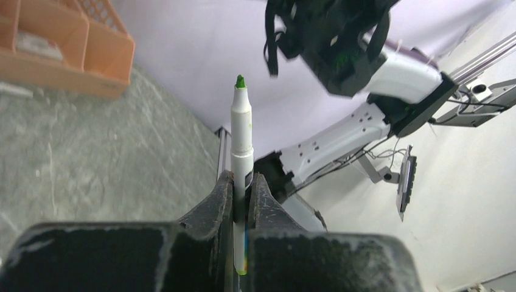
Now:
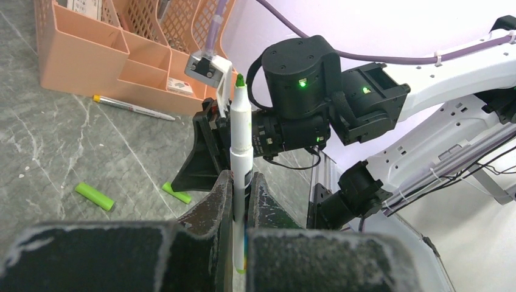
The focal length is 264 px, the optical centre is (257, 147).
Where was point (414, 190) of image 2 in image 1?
[313, 174]
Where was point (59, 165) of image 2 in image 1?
out of view
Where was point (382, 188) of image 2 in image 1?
[292, 180]
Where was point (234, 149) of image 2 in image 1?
moved
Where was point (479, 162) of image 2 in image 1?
[364, 148]
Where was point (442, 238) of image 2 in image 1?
[327, 211]
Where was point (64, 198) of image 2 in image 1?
out of view
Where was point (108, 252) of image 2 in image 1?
on the gripper
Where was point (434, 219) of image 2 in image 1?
[323, 194]
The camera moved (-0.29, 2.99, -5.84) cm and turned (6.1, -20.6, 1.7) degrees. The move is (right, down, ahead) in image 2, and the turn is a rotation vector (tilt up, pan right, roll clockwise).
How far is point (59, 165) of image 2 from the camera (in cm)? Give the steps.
Match in image 1: out of view, so can't triangulate
Depth by eye ≈ 29.0 cm
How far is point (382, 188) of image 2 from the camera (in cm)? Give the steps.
Match in image 1: (292, 180)
Lens distortion: small
With the camera's turn undone = (292, 180) rotated by (-6.1, 20.6, -1.7) degrees = (402, 213)
Shift in y = 213 - 188 = 25 px
Pixels from centre = 213 - 147 = 66 px
Depth = (focal length × move down - pixels from centre × move ahead) / shift = (264 × 2.99 - 66 × (-5.84)) / 25 = (789.36 - (-385.44)) / 25 = 1174.8 / 25 = 47.0 cm
